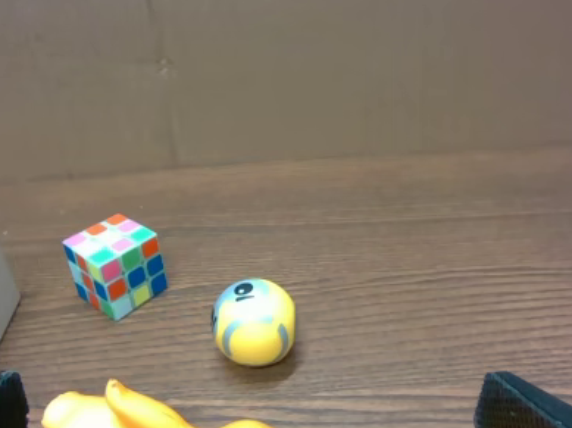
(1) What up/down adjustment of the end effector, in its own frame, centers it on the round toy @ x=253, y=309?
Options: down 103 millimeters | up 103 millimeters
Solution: down 103 millimeters
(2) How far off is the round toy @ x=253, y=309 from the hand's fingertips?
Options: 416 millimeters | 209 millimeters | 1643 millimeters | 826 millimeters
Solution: 209 millimeters
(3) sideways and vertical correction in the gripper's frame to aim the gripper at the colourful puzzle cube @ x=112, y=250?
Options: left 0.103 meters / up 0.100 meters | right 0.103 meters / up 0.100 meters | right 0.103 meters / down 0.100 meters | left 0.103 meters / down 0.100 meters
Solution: left 0.103 meters / down 0.100 meters
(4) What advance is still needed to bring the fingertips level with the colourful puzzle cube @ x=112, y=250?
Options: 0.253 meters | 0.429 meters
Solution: 0.253 meters
